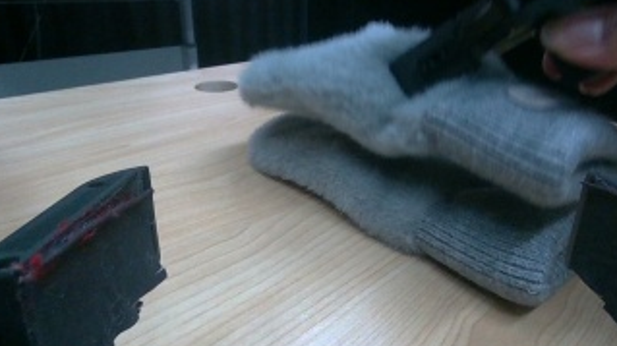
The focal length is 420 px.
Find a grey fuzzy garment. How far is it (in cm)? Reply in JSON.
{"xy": [486, 126], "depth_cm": 16.9}
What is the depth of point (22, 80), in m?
1.241
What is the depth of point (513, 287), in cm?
17.1
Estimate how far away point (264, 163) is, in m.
0.283
